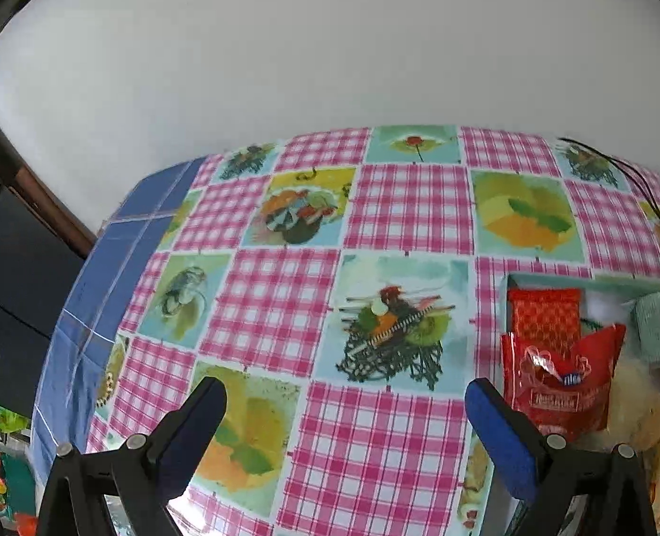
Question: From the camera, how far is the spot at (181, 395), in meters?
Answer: It's about 0.24m away.

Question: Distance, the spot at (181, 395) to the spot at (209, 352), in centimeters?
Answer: Looks like 5cm.

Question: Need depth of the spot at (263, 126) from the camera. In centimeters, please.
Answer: Around 42cm.

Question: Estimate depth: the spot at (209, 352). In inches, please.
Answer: Close to 10in.

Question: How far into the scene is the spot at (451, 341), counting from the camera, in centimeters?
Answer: It's about 20cm away.

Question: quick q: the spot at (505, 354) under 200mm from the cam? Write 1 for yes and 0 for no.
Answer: 1

